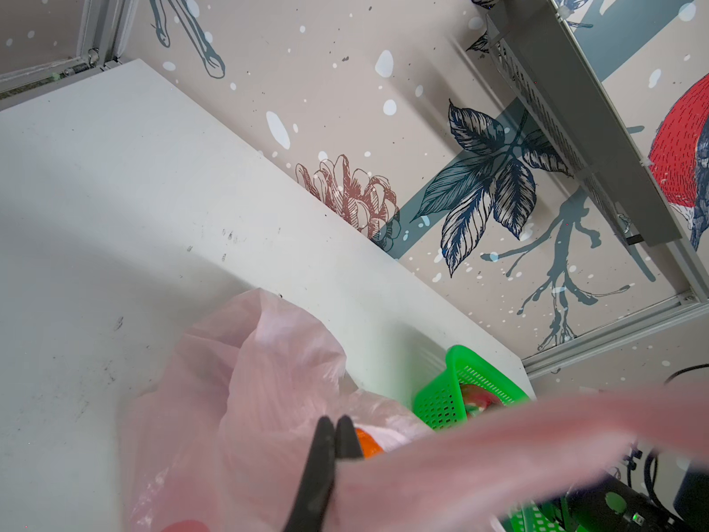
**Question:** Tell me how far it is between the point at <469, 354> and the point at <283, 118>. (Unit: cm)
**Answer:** 47.2

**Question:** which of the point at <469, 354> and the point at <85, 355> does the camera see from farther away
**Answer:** point at <469, 354>

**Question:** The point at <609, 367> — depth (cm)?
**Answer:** 82.5

